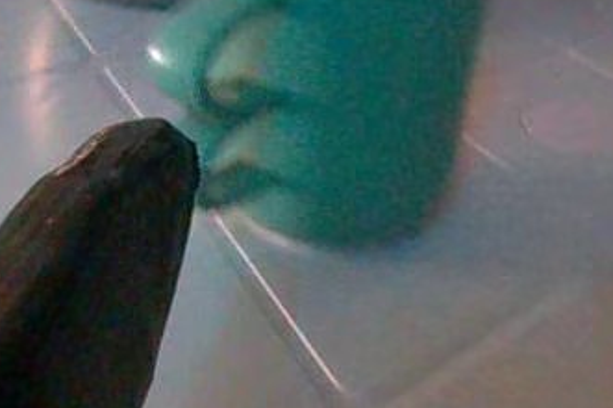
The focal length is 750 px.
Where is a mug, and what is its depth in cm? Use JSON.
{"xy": [350, 52], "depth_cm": 17.3}
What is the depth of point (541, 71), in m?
0.349
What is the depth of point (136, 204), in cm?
7.9
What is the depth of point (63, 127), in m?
0.268
